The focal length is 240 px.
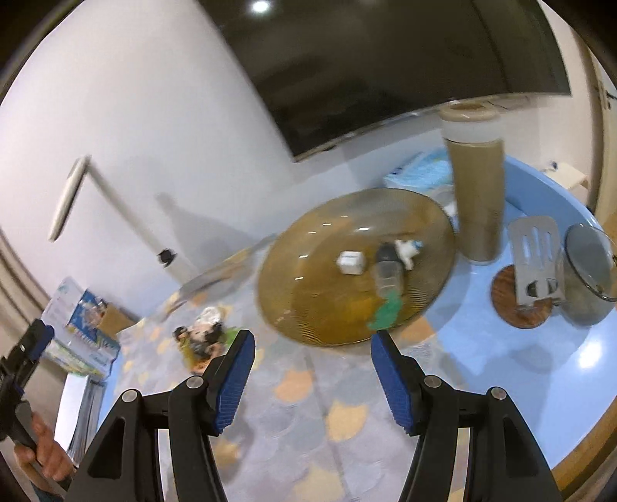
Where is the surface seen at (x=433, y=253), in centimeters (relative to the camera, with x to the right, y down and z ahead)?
(15.4, -2.5, 27.2)

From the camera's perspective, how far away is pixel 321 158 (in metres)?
0.448

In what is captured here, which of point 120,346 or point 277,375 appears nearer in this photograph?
point 277,375

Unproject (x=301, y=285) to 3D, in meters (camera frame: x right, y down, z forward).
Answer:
(-0.015, 0.020, 0.373)

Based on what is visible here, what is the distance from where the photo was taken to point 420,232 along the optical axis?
300 millimetres

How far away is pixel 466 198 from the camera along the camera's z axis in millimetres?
218

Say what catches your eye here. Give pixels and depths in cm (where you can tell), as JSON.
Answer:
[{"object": "dark-headed monkey figurine", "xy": [209, 332], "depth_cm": 37.1}, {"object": "glass pot", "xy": [586, 270]}, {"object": "slotted spatula", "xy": [534, 251]}, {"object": "tall brown tumbler", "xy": [478, 193], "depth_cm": 19.8}, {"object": "wooden coaster", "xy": [513, 306], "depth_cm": 20.3}, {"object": "small clear cup", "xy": [388, 280]}]

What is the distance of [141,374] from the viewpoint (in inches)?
16.84

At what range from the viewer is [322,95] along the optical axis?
0.286 metres

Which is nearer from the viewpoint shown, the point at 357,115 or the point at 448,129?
the point at 448,129

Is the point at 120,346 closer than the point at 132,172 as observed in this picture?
No

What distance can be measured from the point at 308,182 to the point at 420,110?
0.274 metres

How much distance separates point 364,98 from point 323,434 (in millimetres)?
461

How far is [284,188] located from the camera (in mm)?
479

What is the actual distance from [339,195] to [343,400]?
0.414 m

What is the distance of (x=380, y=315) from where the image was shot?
28.7cm

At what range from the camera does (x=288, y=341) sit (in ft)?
1.074

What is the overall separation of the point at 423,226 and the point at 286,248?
0.213m
